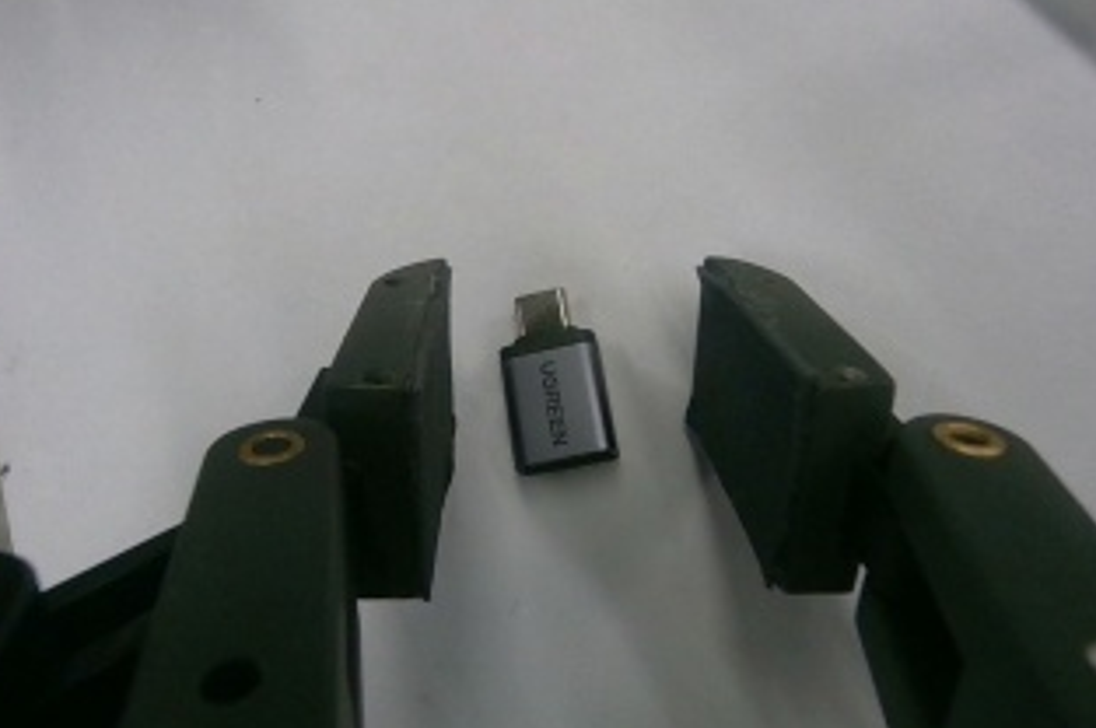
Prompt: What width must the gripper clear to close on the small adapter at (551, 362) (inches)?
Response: I'd put it at 0.5 inches.

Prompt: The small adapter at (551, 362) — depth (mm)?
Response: That's 105 millimetres.

